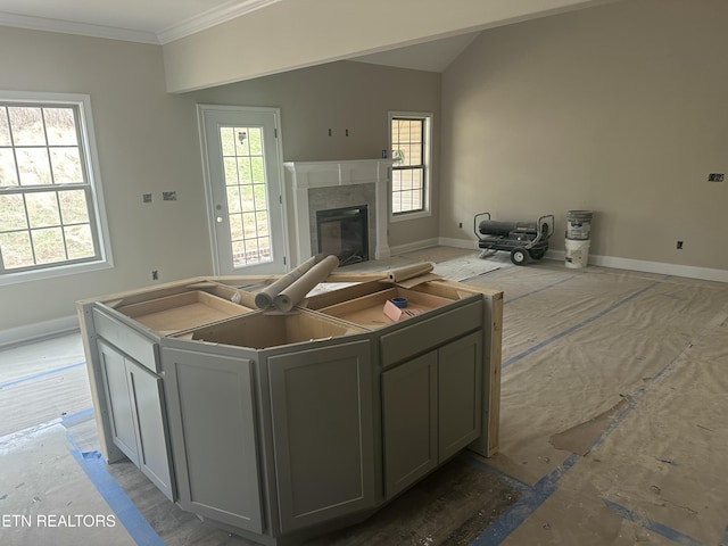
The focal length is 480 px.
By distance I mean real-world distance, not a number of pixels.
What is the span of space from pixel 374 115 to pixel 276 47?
3.76 metres

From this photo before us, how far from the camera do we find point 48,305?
4730 mm

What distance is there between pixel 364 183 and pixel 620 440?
5372mm

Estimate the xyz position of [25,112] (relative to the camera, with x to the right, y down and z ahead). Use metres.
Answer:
(-3.11, -1.48, 4.45)

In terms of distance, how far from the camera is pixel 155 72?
5.09 meters

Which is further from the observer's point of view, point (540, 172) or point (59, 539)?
point (540, 172)

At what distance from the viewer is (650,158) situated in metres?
6.45

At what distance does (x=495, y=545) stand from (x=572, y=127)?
21.1ft

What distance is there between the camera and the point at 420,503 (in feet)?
7.79

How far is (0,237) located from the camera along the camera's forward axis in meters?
4.43

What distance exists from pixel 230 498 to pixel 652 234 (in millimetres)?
6589

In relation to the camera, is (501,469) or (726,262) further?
(726,262)

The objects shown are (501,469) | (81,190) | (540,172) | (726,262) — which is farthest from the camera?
(540,172)

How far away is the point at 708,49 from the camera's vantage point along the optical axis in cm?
579

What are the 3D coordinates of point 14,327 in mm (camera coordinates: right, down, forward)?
(-3301, 510, 4570)

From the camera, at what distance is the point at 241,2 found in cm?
395

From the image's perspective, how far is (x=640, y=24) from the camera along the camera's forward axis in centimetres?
621

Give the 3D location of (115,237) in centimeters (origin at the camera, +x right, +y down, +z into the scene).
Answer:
(-259, -37, 504)

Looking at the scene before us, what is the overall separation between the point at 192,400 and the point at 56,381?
8.21 ft

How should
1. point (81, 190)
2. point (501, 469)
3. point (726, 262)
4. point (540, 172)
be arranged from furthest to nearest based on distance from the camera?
point (540, 172)
point (726, 262)
point (81, 190)
point (501, 469)

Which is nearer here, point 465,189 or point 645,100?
point 645,100

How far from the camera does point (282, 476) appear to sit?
192cm

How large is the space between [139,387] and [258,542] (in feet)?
2.88
